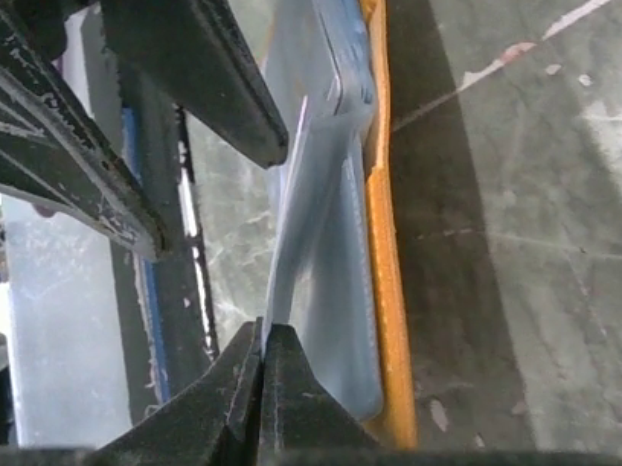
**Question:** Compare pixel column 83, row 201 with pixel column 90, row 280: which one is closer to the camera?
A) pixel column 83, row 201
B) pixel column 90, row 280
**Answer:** A) pixel column 83, row 201

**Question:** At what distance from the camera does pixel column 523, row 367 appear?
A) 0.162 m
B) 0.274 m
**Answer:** A) 0.162 m

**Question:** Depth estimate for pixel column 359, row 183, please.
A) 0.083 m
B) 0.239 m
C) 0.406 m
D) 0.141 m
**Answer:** D) 0.141 m

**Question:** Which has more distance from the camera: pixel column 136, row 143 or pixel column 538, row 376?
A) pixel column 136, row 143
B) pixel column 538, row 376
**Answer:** A) pixel column 136, row 143

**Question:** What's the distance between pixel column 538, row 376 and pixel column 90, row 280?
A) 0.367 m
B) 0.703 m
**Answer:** A) 0.367 m

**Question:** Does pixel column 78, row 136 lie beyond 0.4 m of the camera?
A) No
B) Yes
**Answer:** A) No

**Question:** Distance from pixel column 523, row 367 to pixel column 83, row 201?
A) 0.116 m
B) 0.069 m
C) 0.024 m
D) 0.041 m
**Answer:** A) 0.116 m

